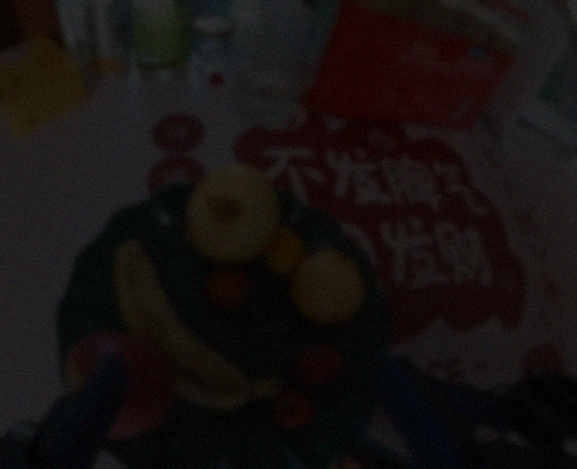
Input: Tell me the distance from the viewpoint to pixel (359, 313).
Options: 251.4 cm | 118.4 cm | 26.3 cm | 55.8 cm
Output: 26.3 cm
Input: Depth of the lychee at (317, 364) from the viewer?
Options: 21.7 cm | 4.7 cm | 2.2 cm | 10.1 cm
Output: 21.7 cm
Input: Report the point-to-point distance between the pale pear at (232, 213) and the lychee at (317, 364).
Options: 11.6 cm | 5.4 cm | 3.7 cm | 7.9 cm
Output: 11.6 cm
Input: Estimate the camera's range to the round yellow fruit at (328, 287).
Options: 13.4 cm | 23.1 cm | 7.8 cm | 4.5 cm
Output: 23.1 cm
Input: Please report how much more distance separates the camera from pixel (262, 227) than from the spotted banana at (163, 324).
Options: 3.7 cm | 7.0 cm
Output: 3.7 cm
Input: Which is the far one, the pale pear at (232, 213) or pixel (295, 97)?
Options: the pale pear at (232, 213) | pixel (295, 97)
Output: pixel (295, 97)
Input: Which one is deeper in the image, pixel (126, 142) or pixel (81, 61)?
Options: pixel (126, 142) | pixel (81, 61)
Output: pixel (81, 61)
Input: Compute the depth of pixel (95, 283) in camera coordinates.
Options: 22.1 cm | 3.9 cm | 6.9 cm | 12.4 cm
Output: 22.1 cm
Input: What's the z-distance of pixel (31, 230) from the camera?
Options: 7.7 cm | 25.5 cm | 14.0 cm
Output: 25.5 cm
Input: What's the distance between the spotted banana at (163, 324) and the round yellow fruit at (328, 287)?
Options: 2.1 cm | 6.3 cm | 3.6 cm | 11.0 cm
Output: 11.0 cm
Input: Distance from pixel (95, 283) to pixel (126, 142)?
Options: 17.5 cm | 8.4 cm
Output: 17.5 cm
